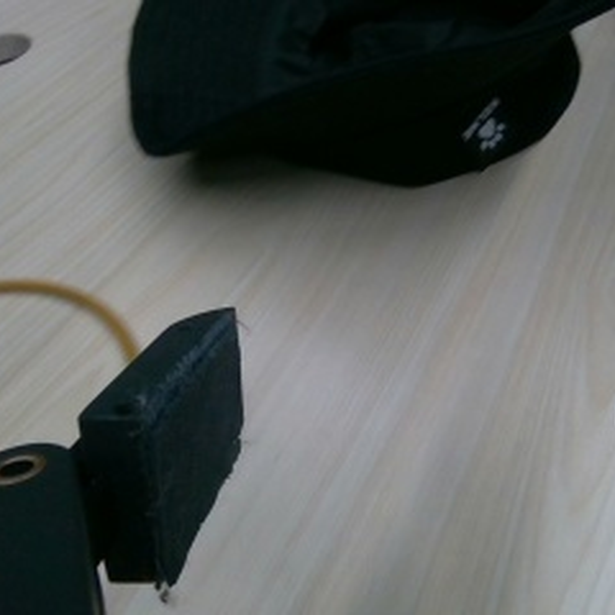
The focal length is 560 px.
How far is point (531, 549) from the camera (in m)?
0.182
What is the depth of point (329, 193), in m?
0.288
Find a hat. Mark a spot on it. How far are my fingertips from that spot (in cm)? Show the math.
Where the fingertips would meet: at (432, 344), depth ≈ 11.4 cm
Hat: at (385, 90), depth ≈ 24.8 cm
Ahead = object depth − fingertip depth = 24.8 − 11.4 = 13.4 cm
Right of the fingertips ≈ -0.9 cm
Down from the fingertips ≈ -10.4 cm
Straight-line distance = √(ahead² + right² + down²) = √(13.4² + (-0.9)² + (-10.4)²) = 17.0 cm
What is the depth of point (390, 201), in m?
0.283
